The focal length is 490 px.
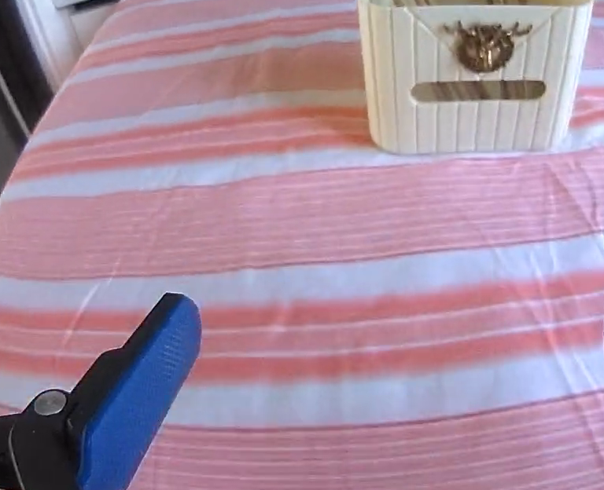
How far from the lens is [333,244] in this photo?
31.8 cm

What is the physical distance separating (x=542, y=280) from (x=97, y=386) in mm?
261

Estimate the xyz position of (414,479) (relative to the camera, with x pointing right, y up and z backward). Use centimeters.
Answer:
(4.9, -12.0, -21.9)

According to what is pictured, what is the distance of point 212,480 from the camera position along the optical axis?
237 millimetres

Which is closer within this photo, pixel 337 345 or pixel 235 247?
pixel 337 345

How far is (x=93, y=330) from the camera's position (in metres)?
0.307

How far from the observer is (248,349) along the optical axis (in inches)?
11.12

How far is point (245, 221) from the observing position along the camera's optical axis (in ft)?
1.129

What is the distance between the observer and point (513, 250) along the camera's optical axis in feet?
0.946

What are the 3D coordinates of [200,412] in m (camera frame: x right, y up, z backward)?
(-0.060, -0.096, -0.263)

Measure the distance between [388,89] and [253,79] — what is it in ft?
0.589

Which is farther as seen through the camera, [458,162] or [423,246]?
[458,162]

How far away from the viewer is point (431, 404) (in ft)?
0.794

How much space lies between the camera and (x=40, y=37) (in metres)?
0.702

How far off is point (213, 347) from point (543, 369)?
0.189 metres

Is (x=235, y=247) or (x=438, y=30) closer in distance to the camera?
(x=438, y=30)

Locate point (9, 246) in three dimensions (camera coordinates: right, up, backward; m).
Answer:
(-0.258, -0.013, -0.371)

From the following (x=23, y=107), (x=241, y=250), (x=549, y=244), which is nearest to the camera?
(x=549, y=244)

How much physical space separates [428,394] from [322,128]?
23.3 cm

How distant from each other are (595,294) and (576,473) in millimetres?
114

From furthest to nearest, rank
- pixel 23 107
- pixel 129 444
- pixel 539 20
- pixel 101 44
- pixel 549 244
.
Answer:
pixel 23 107 → pixel 101 44 → pixel 549 244 → pixel 539 20 → pixel 129 444

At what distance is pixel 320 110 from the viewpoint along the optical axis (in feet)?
1.326

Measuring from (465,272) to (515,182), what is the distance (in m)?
0.088
